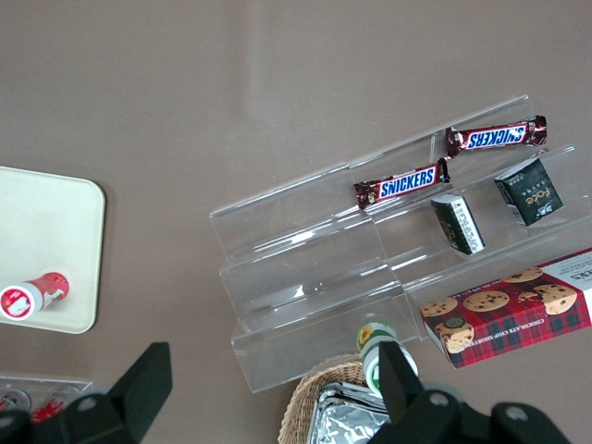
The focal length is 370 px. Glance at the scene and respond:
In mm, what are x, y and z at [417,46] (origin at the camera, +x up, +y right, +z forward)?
(260, 174, 554)

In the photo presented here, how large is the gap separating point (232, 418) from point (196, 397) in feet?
0.234

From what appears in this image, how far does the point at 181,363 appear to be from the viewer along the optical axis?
618 mm

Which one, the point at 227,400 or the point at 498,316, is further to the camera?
the point at 227,400

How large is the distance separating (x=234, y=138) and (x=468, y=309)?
0.403 m

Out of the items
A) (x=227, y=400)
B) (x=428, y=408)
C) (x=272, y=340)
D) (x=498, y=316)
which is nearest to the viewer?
(x=428, y=408)

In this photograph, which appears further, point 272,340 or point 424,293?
point 424,293

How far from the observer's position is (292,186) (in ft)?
1.886

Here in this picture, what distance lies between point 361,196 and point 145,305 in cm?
39.1

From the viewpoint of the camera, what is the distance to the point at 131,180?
1.901 ft

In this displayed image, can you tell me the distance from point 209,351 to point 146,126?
0.379m

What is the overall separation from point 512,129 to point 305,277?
0.368 metres

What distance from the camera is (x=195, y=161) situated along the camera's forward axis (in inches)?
22.61

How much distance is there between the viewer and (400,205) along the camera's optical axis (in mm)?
572

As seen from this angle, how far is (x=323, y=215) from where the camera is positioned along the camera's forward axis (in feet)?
1.904

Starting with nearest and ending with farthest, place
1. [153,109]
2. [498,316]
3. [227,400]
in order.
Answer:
[498,316], [153,109], [227,400]

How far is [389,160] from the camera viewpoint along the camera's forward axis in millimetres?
571

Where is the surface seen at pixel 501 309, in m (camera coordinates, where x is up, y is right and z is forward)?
(-0.095, 0.210, 0.387)

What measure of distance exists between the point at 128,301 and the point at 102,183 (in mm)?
194

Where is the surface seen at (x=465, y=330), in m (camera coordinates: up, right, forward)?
(-0.116, 0.170, 0.383)

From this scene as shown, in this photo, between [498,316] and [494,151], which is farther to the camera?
[494,151]

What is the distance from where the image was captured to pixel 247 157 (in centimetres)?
57.4

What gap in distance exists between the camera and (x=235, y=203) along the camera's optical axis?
1.905 feet
